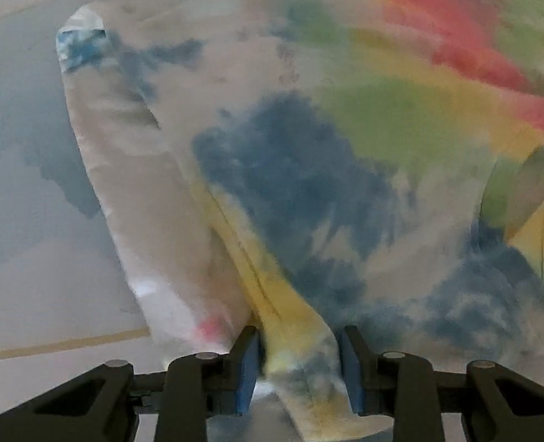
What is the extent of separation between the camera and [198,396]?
0.080m

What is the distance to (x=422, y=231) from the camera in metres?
0.199

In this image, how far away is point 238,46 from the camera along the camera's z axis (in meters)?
0.251

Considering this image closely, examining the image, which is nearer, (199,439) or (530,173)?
(199,439)

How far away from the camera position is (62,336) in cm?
17.0

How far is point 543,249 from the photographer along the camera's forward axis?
7.58 inches

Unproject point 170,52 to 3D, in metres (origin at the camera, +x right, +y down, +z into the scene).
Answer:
(-0.067, -0.109, 0.246)

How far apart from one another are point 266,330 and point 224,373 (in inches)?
2.02

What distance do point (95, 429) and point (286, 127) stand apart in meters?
0.186

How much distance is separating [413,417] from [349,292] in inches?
4.58

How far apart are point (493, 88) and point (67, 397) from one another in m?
0.289

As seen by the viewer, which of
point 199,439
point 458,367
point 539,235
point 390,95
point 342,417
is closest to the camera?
point 199,439

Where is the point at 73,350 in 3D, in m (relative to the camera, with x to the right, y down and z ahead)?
(-0.093, 0.058, 0.168)

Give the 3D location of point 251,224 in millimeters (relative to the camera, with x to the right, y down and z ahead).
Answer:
(-10, 2, 193)

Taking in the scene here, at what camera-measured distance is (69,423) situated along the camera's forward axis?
0.064m

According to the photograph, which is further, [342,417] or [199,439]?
[342,417]

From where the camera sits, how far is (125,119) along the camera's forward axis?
0.735 feet

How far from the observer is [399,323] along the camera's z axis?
17.8 cm

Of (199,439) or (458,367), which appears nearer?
(199,439)

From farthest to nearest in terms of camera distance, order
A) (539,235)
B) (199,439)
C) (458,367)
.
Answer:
1. (539,235)
2. (458,367)
3. (199,439)

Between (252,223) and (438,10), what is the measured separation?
238 mm

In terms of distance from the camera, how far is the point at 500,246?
0.195 m

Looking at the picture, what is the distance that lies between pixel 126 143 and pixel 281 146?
8.6 cm
